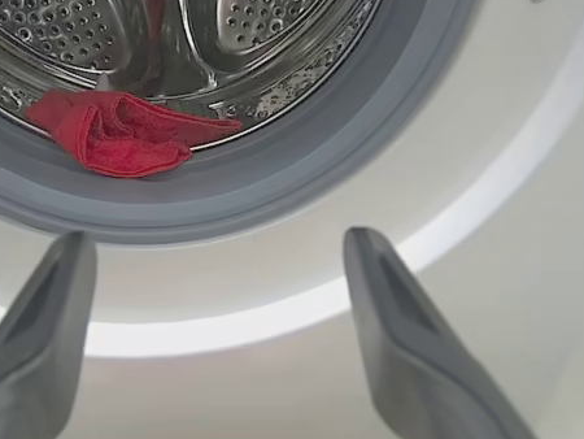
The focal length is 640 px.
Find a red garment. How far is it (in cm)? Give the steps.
Pixel: (131, 138)
Edge pixels: (27, 111), (190, 152)
Span in the image = sqrt((190 - 27)**2 + (152 - 111)**2) = 168 px
True span ~ 10.9 cm
Depth = focal length * true span / span in the image = 640 * 10.9 / 168 = 41.5 cm
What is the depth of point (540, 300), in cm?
41.0
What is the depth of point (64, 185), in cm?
35.9
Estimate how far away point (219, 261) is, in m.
0.385
